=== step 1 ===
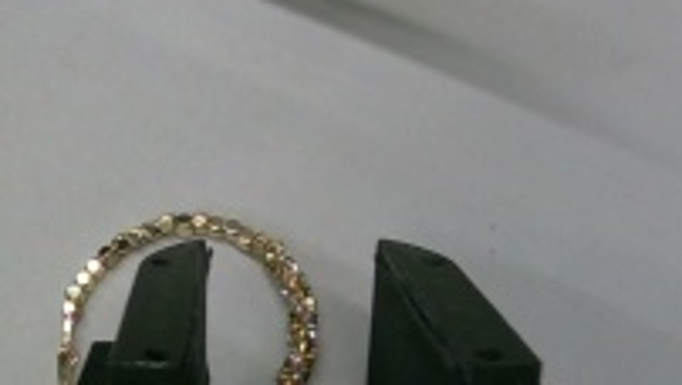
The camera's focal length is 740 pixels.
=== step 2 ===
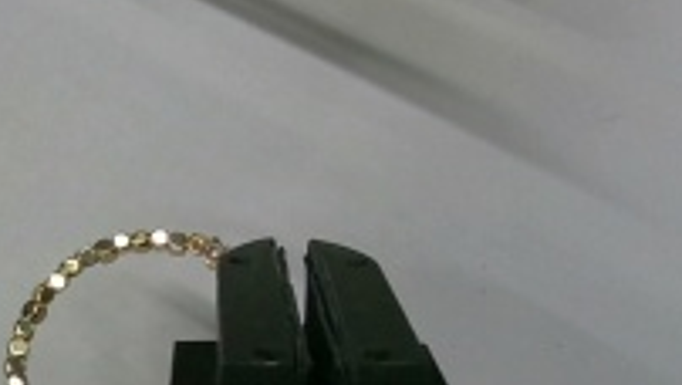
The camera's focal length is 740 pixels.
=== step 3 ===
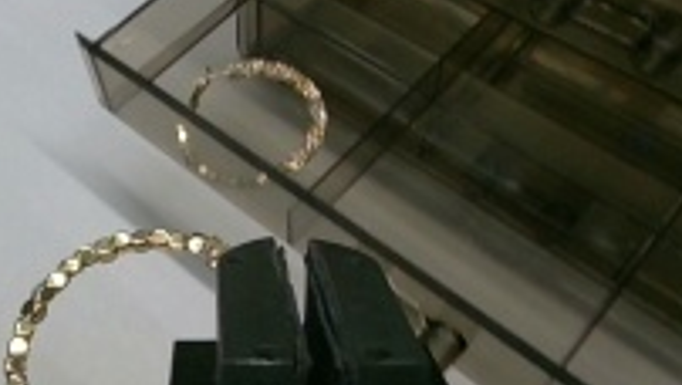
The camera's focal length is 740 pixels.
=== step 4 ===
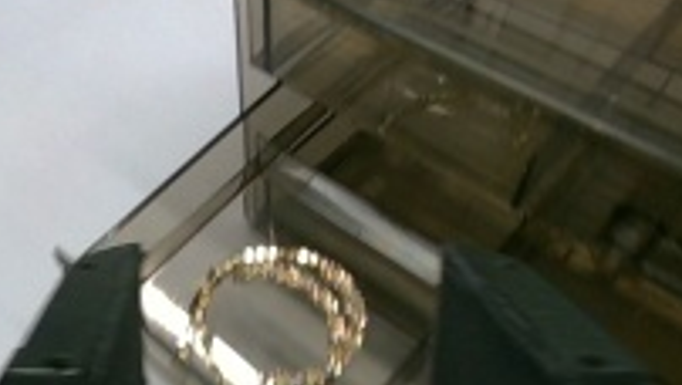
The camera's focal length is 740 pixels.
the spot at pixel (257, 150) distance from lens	21.0 cm
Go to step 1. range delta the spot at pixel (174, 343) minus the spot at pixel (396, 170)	-6.4 cm
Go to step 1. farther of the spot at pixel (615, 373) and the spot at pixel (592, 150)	the spot at pixel (592, 150)
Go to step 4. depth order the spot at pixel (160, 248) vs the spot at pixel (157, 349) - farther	the spot at pixel (160, 248)
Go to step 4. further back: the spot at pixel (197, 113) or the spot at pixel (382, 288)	the spot at pixel (197, 113)
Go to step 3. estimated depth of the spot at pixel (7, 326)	21.0 cm
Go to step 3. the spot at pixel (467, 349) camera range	17.0 cm
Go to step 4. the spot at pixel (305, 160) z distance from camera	21.7 cm
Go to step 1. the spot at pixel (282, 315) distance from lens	12.1 cm
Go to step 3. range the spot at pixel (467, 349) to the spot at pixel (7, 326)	13.6 cm
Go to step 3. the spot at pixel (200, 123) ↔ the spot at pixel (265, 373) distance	12.2 cm
